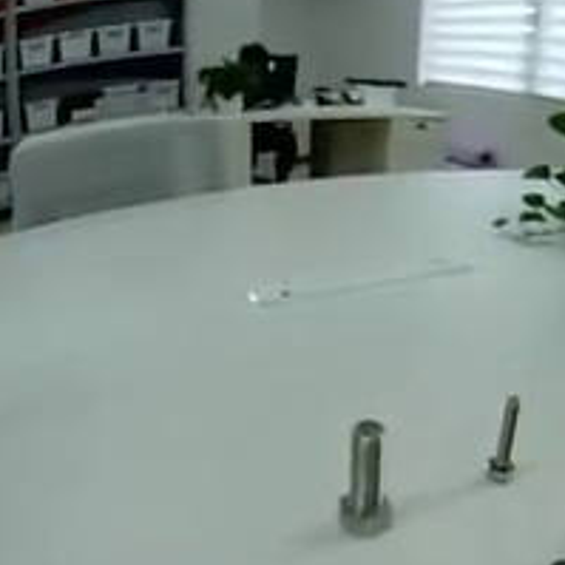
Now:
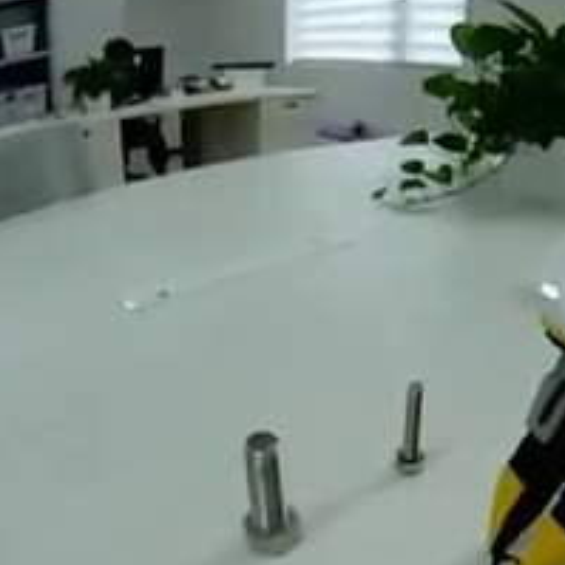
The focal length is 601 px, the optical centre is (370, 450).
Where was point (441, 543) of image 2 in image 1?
[517, 547]
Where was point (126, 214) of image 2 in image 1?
[251, 214]
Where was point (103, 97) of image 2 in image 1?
[236, 99]
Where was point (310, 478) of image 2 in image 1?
[408, 471]
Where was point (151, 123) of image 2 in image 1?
[282, 129]
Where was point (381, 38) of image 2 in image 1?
[512, 68]
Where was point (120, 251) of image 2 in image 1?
[246, 248]
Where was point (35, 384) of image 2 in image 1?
[155, 358]
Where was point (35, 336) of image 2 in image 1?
[159, 315]
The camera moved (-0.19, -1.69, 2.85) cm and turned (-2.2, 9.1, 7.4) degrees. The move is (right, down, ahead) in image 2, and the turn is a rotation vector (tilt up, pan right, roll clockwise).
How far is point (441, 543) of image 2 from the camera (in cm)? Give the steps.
Match in image 1: (517, 547)
Lens distortion: small
With the camera's turn undone = (517, 547) rotated by (2.2, -9.1, -7.4) degrees = (428, 508)
Disparity in y = 508 − 543 = -35 px
Pixels from centre = 508 − 450 = 58 px
Depth = (focal length × move down − pixels from centre × move ahead) ÷ disparity = (601 × (-1.69) − 58 × 2.85) ÷ (-35) = (-1015.69 − 165.3) ÷ (-35) = -1180.99 ÷ (-35) = 33.7 cm
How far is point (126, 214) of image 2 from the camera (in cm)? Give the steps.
Match in image 1: (251, 214)
Lens distortion: too large to triangulate
Depth ≈ 87.1 cm
